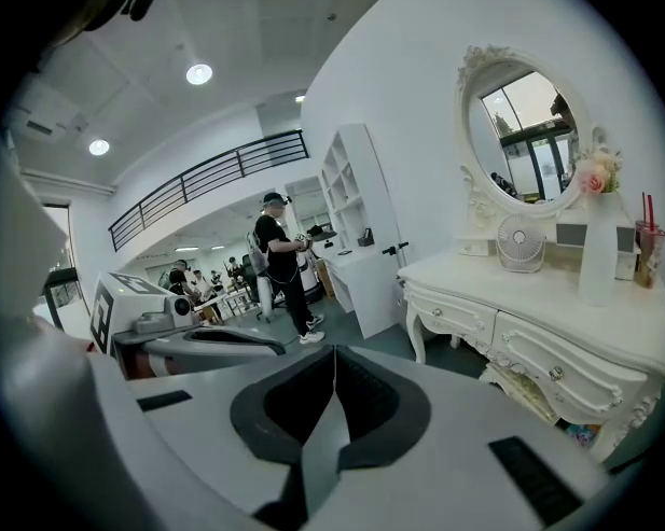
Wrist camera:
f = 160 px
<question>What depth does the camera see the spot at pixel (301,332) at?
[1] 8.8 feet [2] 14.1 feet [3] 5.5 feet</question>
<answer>3</answer>
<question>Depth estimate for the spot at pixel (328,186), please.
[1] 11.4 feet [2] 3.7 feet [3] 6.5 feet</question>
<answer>3</answer>
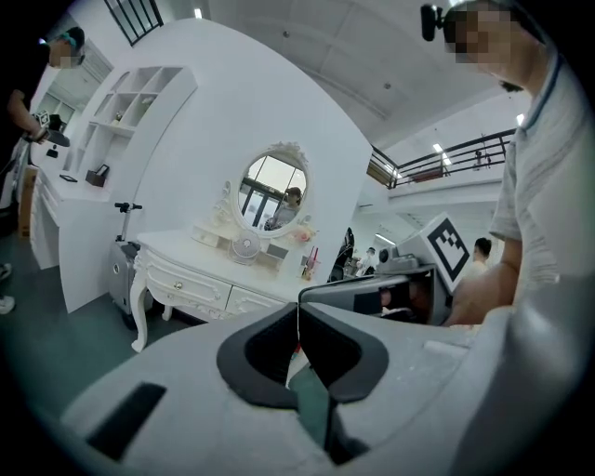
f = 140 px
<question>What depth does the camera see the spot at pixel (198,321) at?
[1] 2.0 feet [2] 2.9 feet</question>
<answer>2</answer>
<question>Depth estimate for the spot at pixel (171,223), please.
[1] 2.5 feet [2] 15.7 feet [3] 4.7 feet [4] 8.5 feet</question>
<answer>1</answer>
